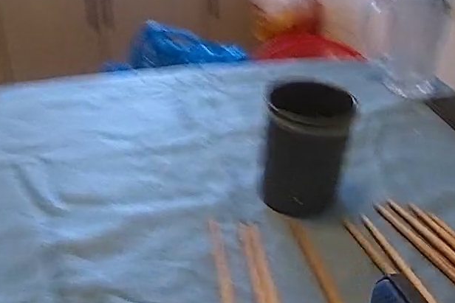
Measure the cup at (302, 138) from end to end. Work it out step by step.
Real size: about 12.5 cm
Edges: (284, 214), (317, 81)
Apparent size = sqrt((317 - 284)^2 + (214 - 81)^2) = 137 px
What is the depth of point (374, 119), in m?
0.54
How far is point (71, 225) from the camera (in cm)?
39.7
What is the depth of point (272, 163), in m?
0.39
